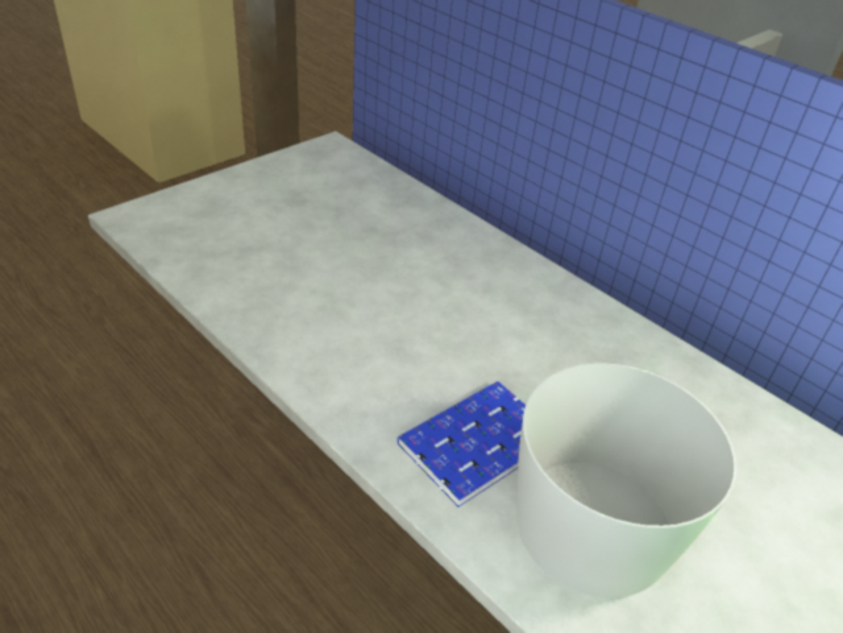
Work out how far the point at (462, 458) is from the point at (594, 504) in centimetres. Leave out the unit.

19.0

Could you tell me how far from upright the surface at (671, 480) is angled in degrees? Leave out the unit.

8

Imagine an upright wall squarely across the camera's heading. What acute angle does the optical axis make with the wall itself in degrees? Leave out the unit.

50

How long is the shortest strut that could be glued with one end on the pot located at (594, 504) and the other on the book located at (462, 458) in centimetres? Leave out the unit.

2.3

